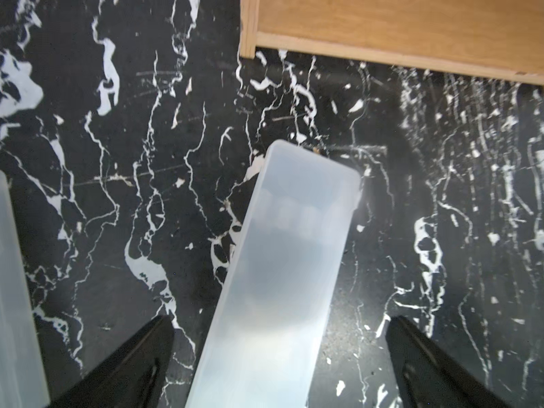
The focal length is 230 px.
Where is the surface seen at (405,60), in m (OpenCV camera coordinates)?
(0.110, -0.111, 0.181)

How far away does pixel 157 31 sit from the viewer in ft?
0.56

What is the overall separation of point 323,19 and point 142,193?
17.9 cm

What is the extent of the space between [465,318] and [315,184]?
0.564ft

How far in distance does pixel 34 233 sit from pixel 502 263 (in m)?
0.36

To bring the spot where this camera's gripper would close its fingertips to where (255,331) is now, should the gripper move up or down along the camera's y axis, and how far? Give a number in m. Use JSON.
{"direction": "down", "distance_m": 0.036}

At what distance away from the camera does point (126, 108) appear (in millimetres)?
164

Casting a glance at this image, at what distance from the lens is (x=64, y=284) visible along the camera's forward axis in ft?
0.49

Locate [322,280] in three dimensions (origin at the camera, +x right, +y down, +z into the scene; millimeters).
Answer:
(34, 48, 154)

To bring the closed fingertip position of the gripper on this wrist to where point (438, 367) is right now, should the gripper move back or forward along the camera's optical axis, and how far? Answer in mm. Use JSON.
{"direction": "back", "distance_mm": 31}

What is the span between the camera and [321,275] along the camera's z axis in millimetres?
154

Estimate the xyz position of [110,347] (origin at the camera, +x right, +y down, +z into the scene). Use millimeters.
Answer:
(-102, 86, 151)

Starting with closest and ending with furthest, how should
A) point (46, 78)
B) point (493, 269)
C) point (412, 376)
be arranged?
1. point (412, 376)
2. point (46, 78)
3. point (493, 269)

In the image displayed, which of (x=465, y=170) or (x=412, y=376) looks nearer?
(x=412, y=376)

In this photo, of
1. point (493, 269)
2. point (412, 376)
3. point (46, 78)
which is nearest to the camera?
point (412, 376)

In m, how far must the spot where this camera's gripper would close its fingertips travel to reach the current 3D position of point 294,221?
0.07

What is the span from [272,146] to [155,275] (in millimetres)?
113

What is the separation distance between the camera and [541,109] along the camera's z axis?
0.22m

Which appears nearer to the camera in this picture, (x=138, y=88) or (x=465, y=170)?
(x=138, y=88)

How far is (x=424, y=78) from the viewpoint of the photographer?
7.95 inches

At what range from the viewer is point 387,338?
9.8 cm

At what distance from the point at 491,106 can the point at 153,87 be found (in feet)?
0.99

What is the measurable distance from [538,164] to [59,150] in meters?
0.41

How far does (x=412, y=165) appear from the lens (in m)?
0.19

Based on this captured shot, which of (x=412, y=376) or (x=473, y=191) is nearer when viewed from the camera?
(x=412, y=376)

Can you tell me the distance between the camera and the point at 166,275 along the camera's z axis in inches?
6.26

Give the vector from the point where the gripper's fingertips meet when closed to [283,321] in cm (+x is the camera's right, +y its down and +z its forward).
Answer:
(0.4, 3.0, 6.8)
